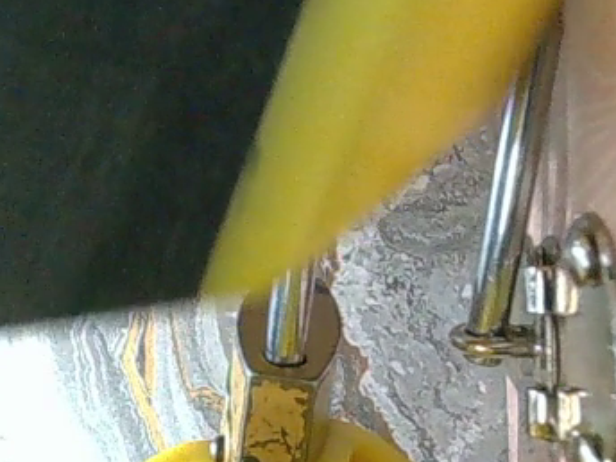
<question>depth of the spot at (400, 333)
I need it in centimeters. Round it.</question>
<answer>In camera coordinates, the spot at (400, 333) has a depth of 13 centimeters.</answer>
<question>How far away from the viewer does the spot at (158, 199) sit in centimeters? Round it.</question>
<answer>The spot at (158, 199) lies at roughly 4 centimeters from the camera.</answer>
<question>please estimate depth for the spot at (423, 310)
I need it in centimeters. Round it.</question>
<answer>The image puts the spot at (423, 310) at a depth of 13 centimeters.</answer>
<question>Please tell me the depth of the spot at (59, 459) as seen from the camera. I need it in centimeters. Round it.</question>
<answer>The depth at the spot at (59, 459) is 14 centimeters.</answer>
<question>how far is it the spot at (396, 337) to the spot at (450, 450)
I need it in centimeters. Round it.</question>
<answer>The straight-line distance between the spot at (396, 337) and the spot at (450, 450) is 2 centimeters.</answer>
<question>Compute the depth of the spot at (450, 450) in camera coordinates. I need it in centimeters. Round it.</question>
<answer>The camera is separated from the spot at (450, 450) by 13 centimeters.</answer>
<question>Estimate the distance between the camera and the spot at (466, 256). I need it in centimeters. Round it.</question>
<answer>The image puts the spot at (466, 256) at a depth of 13 centimeters.</answer>
